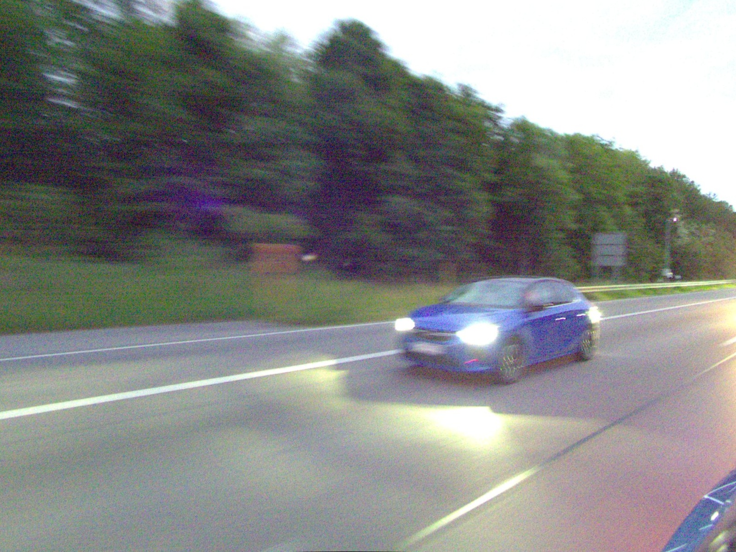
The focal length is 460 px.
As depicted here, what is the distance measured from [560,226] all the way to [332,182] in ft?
68.5

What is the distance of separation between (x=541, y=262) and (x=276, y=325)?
34.4 m

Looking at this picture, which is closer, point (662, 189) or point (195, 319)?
point (195, 319)

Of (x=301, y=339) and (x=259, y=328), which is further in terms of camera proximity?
(x=259, y=328)

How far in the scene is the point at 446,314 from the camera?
674cm

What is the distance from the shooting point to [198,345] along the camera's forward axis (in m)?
9.02

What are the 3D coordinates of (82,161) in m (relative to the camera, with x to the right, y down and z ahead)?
(-13.48, -5.18, 20.98)

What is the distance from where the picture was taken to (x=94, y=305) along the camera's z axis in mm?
11695

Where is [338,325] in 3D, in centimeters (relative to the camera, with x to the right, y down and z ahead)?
(-82, 131, 1249)

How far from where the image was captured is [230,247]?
23.5 metres

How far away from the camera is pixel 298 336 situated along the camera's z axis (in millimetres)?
10328

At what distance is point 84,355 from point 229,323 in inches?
193

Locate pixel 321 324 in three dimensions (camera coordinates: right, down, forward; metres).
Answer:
(-1.32, 1.32, 12.85)

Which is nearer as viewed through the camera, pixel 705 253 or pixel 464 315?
pixel 464 315

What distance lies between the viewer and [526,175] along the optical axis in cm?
3733

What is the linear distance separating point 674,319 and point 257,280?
44.7 feet

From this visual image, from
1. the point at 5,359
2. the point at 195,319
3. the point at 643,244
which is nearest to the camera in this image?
the point at 5,359

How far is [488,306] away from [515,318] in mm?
574

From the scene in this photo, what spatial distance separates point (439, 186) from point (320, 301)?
2196 centimetres

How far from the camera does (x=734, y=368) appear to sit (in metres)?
7.34

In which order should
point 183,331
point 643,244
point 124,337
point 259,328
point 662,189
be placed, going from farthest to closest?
point 662,189 > point 643,244 > point 259,328 > point 183,331 > point 124,337

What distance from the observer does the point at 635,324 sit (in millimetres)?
13164

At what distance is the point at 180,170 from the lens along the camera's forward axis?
22.5m
